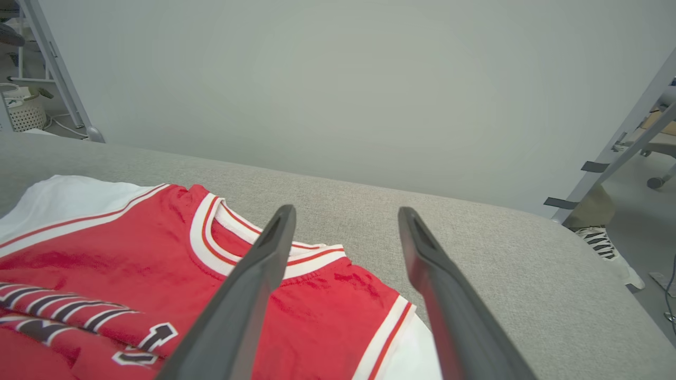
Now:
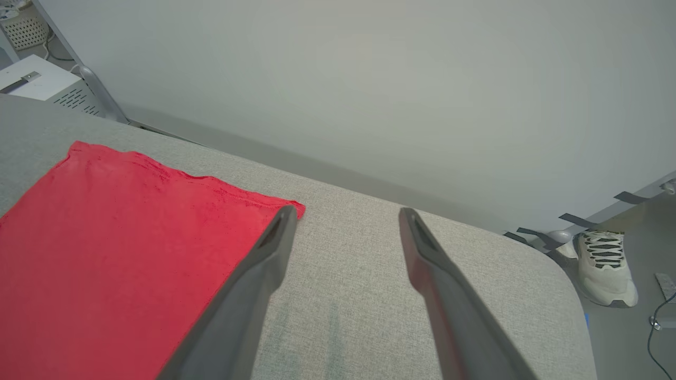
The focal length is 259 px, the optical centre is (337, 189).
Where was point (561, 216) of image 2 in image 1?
[545, 201]
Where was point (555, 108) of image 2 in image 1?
[508, 95]
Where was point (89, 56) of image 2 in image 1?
[98, 118]
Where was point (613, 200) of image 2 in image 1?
[582, 172]
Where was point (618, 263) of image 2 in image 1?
[611, 253]
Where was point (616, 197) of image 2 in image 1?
[583, 169]
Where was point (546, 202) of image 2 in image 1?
[528, 188]
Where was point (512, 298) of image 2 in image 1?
[533, 236]
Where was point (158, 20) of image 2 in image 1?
[179, 72]
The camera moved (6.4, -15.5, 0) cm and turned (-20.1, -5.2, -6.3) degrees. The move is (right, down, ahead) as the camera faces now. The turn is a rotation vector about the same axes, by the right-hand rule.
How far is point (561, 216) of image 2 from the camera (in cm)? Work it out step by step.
In image 1: (545, 201)
Lens distortion: small
With the camera's turn undone = (545, 201) rotated by (20.1, 5.2, 6.3) degrees = (597, 132)
Disparity in y = 132 - 216 = -84 px
Pixels from centre = 132 - 189 = -57 px
Depth = (focal length · move down - pixels from centre · move ahead) / disparity = (259 · (-15.5) - (-57) · 0) / (-84) = (-4014.5 - 0) / (-84) = -4014.5 / (-84) = 47.8 cm
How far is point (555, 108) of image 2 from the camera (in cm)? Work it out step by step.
In image 1: (508, 95)
Lens distortion: small
With the camera's turn undone = (508, 95) rotated by (20.1, 5.2, 6.3) degrees = (607, -13)
Disparity in y = -13 - 108 = -121 px
Pixels from centre = -13 - 189 = -202 px
Depth = (focal length · move down - pixels from centre · move ahead) / disparity = (259 · (-15.5) - (-202) · 0) / (-121) = (-4014.5 - 0) / (-121) = -4014.5 / (-121) = 33.2 cm
